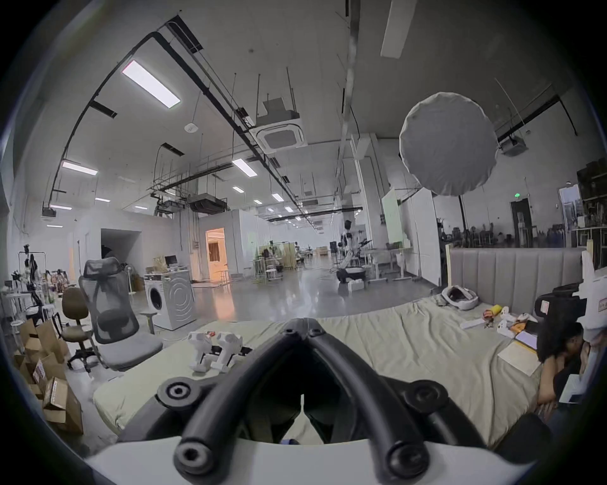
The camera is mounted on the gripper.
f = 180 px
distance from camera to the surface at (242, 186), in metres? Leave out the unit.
7.86
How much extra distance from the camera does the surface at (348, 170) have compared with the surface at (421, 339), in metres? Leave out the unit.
6.72
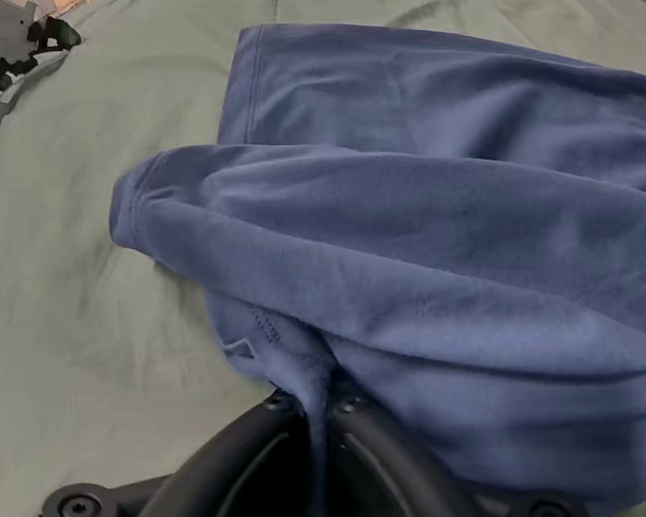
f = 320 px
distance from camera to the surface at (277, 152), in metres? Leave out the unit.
0.13
